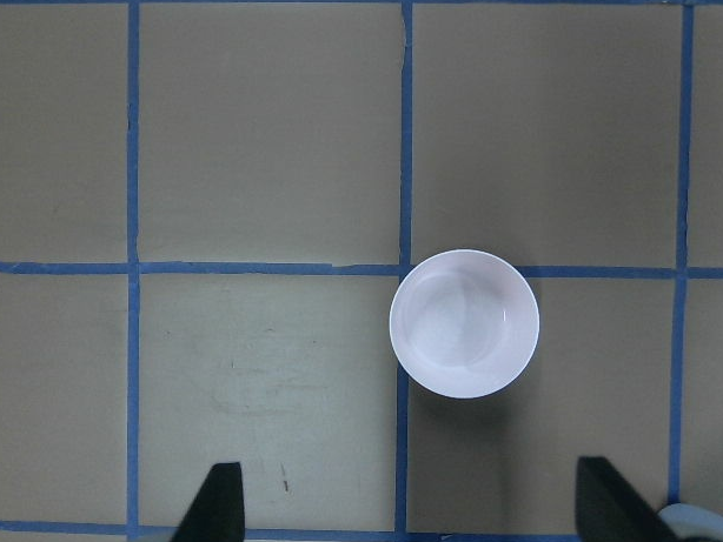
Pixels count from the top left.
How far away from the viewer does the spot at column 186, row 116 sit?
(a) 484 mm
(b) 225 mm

a

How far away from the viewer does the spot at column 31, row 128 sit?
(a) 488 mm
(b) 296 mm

a

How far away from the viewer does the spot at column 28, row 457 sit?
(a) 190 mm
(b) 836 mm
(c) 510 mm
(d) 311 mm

c

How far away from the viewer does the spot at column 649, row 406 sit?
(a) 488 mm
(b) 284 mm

a

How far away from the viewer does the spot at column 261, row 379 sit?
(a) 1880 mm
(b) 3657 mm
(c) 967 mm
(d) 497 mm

d

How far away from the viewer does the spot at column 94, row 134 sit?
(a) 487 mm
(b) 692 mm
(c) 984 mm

a

